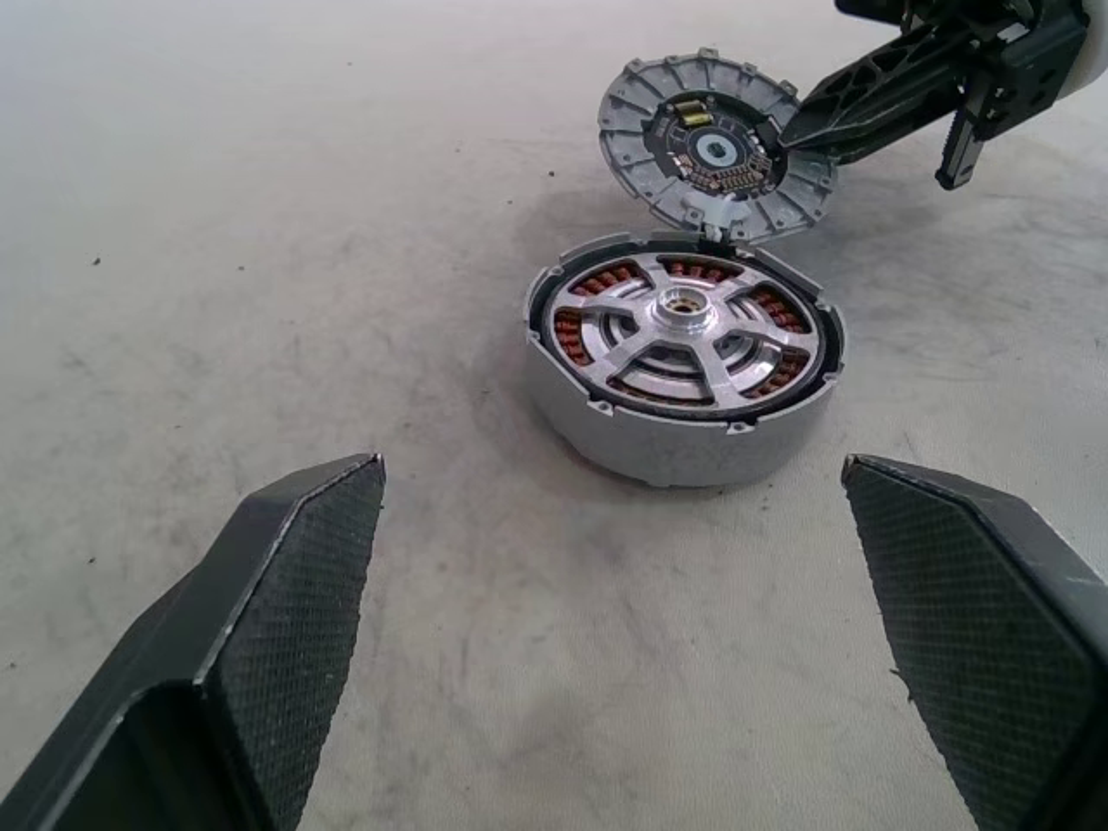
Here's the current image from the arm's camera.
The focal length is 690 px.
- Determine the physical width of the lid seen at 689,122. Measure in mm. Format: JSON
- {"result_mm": 88}
